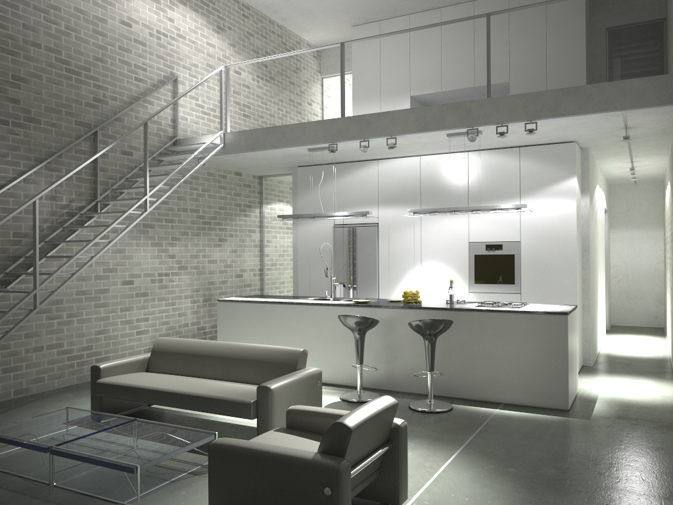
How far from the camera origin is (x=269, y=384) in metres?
4.64

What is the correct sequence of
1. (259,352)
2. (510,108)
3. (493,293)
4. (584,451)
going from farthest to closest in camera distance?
(493,293), (510,108), (259,352), (584,451)

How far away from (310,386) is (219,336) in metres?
3.01

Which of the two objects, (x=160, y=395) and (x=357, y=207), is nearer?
(x=160, y=395)

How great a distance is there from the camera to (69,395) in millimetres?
6578

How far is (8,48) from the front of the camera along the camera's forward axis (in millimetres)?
6427

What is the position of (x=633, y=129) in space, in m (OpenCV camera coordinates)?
(3.47, -1.44, 6.80)

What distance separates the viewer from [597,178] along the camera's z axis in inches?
370

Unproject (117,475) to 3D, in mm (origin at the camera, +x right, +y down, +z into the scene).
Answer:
(-1563, 1596, 4169)

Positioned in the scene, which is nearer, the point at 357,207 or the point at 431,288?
the point at 431,288

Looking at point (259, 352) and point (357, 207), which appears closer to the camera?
point (259, 352)

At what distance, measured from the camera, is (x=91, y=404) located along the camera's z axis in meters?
5.56

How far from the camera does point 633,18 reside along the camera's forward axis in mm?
9769

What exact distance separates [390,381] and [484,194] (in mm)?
3013

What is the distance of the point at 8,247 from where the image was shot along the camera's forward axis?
6409 mm

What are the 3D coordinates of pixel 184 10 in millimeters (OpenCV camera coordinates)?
(-2319, -3681, 8883)

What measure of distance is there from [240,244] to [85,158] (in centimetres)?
332

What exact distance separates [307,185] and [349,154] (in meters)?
1.23

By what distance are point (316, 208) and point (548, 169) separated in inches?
139

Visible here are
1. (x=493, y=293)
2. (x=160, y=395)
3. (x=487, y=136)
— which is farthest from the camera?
(x=493, y=293)

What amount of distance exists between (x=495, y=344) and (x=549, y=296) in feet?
6.42

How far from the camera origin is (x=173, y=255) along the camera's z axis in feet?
28.3

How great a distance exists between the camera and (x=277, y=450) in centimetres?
306
